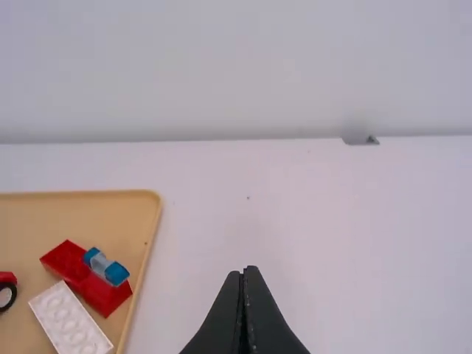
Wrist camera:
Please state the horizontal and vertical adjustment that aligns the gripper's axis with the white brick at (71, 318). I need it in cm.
The gripper should go 14.8 cm left and 14.4 cm down.
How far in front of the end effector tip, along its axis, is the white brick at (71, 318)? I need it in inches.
Around 3.9 in to go.
